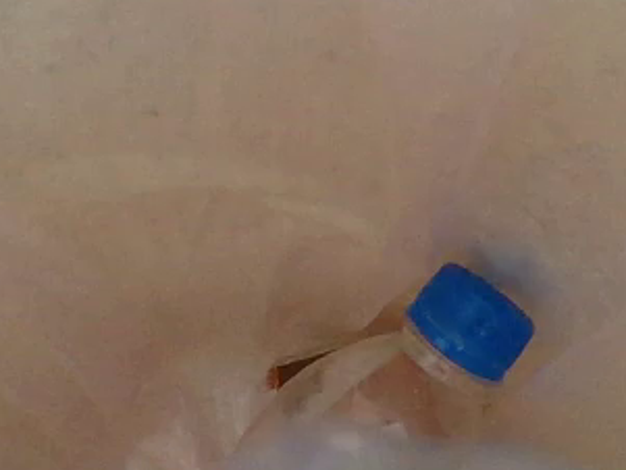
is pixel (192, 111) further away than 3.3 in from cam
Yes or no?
yes

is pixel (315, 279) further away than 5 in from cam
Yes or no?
yes

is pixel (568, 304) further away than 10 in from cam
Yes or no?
no

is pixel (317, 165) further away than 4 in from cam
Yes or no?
yes

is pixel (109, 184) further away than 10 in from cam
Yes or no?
no

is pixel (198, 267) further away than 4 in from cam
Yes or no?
yes

